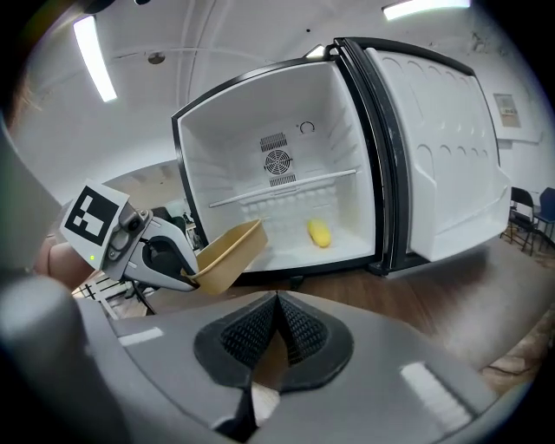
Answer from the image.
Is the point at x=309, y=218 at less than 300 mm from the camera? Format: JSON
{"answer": false}

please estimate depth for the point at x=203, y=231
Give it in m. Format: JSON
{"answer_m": 0.302}

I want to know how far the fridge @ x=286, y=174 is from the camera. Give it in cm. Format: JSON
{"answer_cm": 43.7}

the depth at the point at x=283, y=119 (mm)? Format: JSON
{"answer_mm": 377}

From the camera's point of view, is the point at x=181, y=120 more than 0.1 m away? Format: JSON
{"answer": true}

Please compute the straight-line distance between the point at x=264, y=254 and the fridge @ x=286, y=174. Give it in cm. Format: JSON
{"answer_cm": 27.5}

